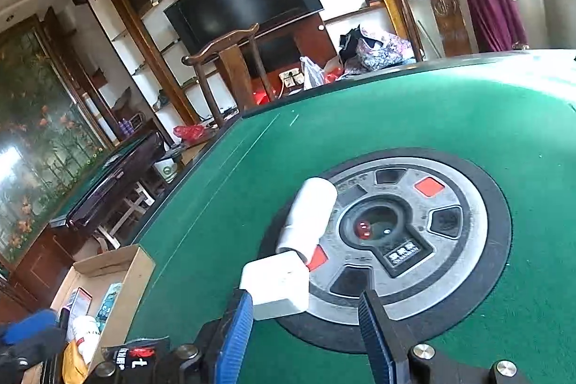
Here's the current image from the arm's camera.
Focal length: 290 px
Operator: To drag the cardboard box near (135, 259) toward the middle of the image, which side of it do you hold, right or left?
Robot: right
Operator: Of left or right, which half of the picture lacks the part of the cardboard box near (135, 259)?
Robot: right
